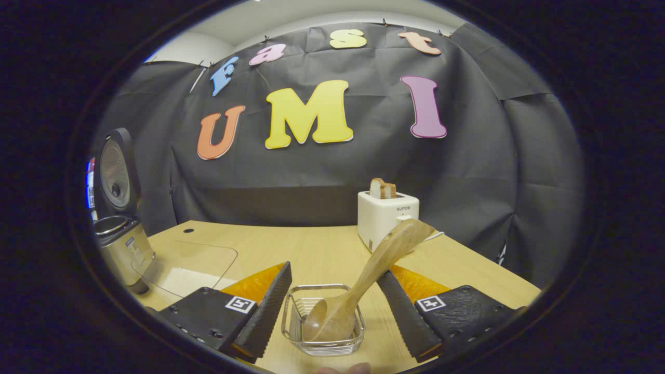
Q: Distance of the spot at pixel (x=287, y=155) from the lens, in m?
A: 0.630 m.
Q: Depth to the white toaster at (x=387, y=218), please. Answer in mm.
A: 389 mm.
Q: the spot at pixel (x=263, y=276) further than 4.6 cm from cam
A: Yes.
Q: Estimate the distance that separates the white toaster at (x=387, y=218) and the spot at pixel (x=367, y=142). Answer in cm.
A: 33.7 cm.
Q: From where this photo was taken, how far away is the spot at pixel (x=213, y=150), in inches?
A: 27.2 in.
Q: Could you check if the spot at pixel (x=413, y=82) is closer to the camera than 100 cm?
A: Yes.
